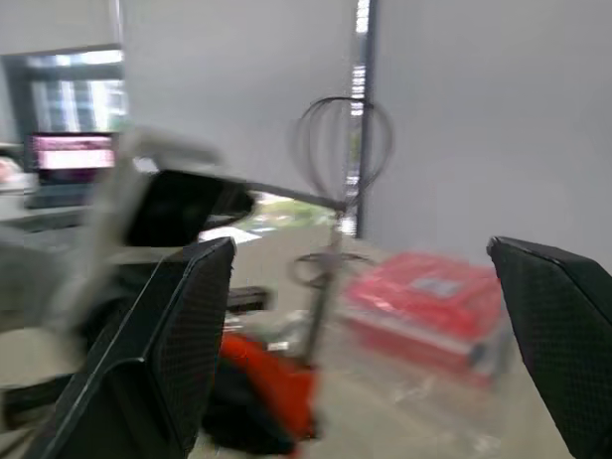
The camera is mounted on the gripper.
farther object (the spot at pixel column 393, row 357 | the spot at pixel column 152, row 415): The spot at pixel column 393, row 357
camera-to-spot at pixel column 225, row 184 distance: 17.2cm
the spot at pixel column 393, row 357 to the spot at pixel column 396, row 329 straight line: 3.0cm
the spot at pixel column 544, row 359/the spot at pixel column 396, row 329 farther from lens: The spot at pixel column 396, row 329
measured depth of the spot at pixel column 163, row 357: 6.2cm
